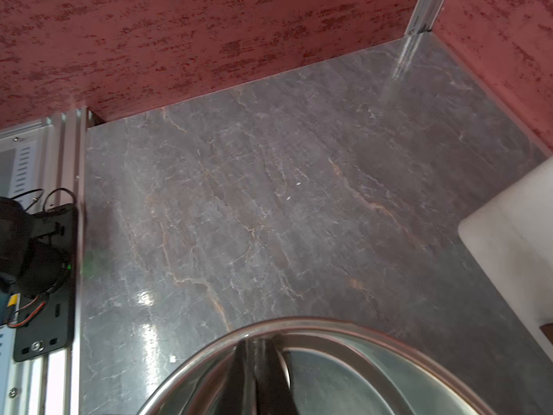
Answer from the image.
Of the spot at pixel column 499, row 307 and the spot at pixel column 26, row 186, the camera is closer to the spot at pixel column 499, row 307.
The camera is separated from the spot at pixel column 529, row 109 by 0.470 m.
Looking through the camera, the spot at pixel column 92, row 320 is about 0.328 m away.
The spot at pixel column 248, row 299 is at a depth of 0.344 m.
